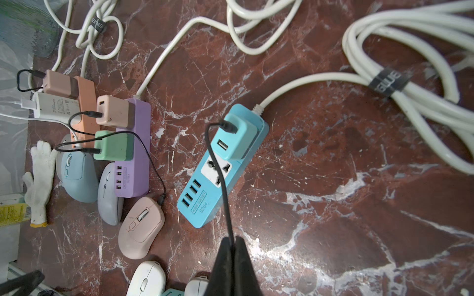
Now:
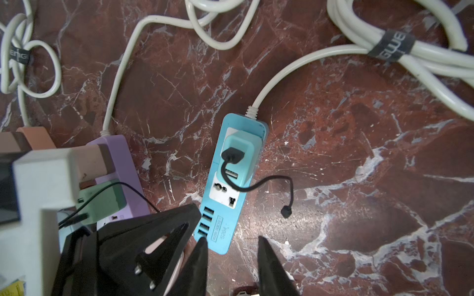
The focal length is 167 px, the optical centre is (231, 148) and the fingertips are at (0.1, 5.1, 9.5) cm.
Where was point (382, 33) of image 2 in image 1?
[381, 69]
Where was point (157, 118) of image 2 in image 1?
[180, 97]
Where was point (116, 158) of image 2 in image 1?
[138, 118]
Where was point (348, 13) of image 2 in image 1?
[355, 47]
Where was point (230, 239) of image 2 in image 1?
[207, 215]
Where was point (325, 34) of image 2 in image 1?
[336, 63]
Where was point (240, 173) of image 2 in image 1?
[230, 146]
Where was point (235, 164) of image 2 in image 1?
[226, 133]
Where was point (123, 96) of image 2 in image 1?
[161, 73]
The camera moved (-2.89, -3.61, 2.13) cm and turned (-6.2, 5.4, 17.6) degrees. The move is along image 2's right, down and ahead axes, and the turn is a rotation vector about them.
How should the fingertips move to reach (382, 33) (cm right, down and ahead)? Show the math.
Same point in image 1: (381, 69)
Lens distortion: small
Corrected for the turn = (381, 69) rotated by (6.2, -5.4, -17.6) degrees = (332, 12)
Parallax in x = 332 - 382 = -50 px
Pixels from centre = 332 - 231 = 101 px
Depth = (focal length · move right - pixels from centre · move ahead) / parallax = (167 · (-2.89) - 101 · 2.13) / (-50) = (-482.63 - 215.13) / (-50) = -697.76 / (-50) = 14.0 cm
Right of the camera ≈ 12.7 cm
Down from the camera ≈ -9.0 cm
From the fingertips = (right, down, depth) - fingertips = (12.7, -9.0, 14.0) - (0.1, 5.1, 9.5) = (12.6, -14.1, 4.5) cm
Between the fingers? no
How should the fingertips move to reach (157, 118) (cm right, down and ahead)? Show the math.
Same point in image 1: (180, 97)
Lens distortion: small, but non-square pixels can throw off triangulation
Depth ≈ 24.4 cm
Right of the camera ≈ -10.8 cm
Down from the camera ≈ -4.2 cm
From the fingertips = (right, down, depth) - fingertips = (-10.8, -4.2, 24.4) - (0.1, 5.1, 9.5) = (-10.9, -9.3, 14.9) cm
Between the fingers? no
